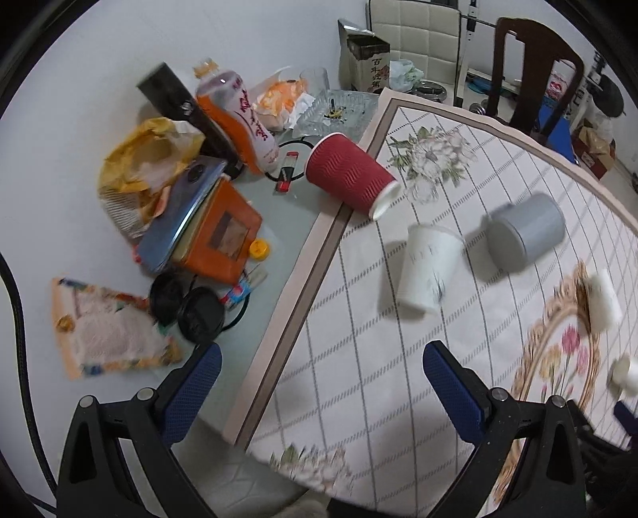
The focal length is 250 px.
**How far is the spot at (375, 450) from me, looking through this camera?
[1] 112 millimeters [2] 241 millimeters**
2

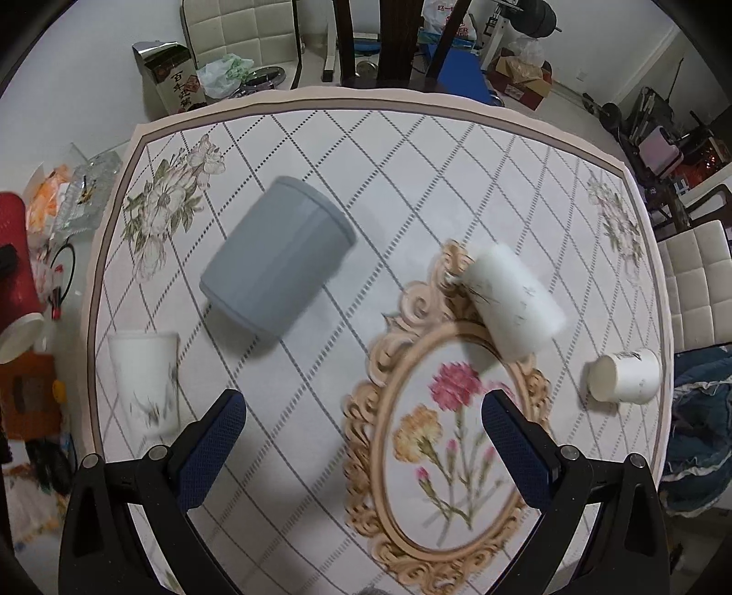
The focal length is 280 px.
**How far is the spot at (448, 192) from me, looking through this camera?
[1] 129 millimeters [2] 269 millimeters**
2

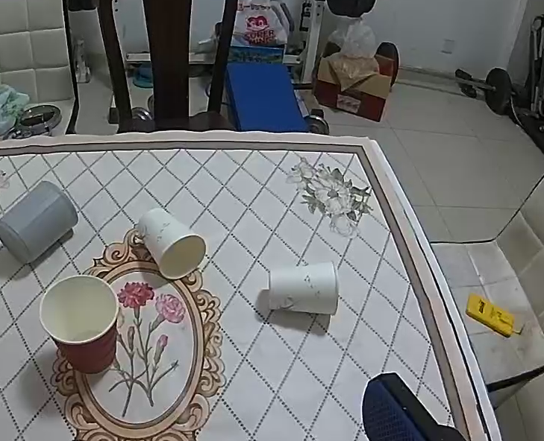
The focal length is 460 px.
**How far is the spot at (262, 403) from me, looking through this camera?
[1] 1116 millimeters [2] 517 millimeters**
2

